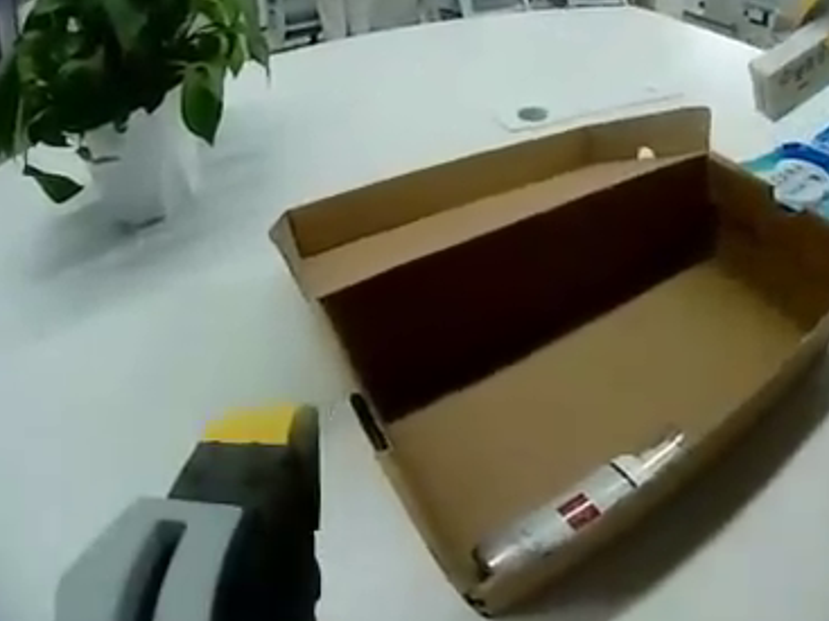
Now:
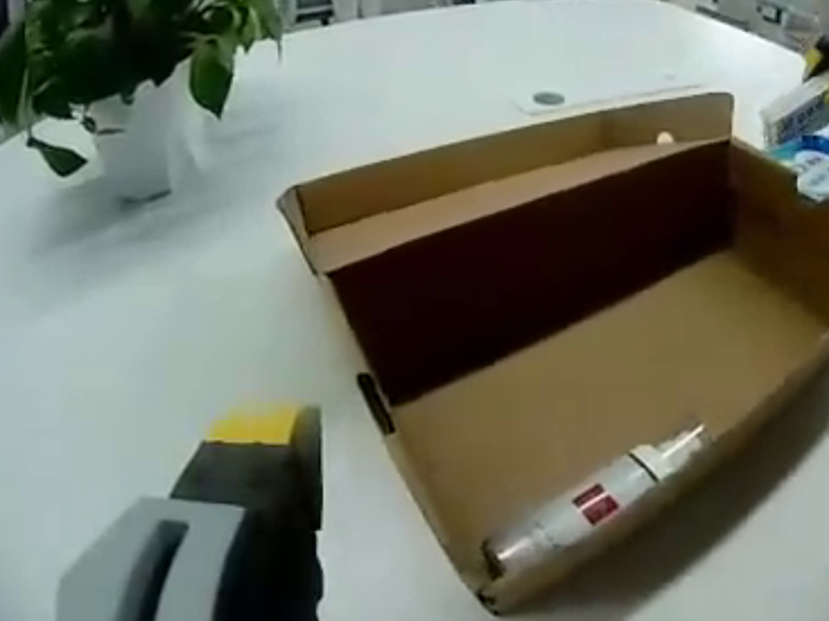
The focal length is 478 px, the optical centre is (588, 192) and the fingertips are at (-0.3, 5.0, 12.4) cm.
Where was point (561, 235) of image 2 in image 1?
[543, 255]
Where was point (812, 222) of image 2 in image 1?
[790, 232]
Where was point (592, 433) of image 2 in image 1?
[577, 443]
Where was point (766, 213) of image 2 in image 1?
[745, 224]
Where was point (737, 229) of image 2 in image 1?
[718, 241]
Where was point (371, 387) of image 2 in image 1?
[364, 407]
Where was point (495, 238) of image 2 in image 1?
[482, 258]
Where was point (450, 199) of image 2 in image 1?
[438, 220]
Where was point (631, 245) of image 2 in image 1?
[612, 260]
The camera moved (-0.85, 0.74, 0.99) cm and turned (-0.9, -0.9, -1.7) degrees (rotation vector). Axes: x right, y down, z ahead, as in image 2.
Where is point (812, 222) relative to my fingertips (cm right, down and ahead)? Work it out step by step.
Match in image 1: (790, 232)
Lens distortion: too large to triangulate
Depth ≈ 30.3 cm
Right of the camera ≈ 15.4 cm
Down from the camera ≈ 2.0 cm
From the fingertips = (right, down, depth) − fingertips = (15.4, 2.0, 30.3) − (-0.3, 5.0, 12.4) = (15.7, -3.0, 17.9) cm
Would closing now pinch that exact spot? no
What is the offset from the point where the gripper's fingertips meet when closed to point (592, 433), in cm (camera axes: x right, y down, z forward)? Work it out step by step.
Match in image 1: (577, 443)
Lens distortion: too large to triangulate
Depth ≈ 23.0 cm
Right of the camera ≈ 0.2 cm
Down from the camera ≈ 12.7 cm
From the fingertips = (right, down, depth) − fingertips = (0.2, 12.7, 23.0) − (-0.3, 5.0, 12.4) = (0.5, 7.7, 10.6) cm
Would closing now pinch that exact spot? no
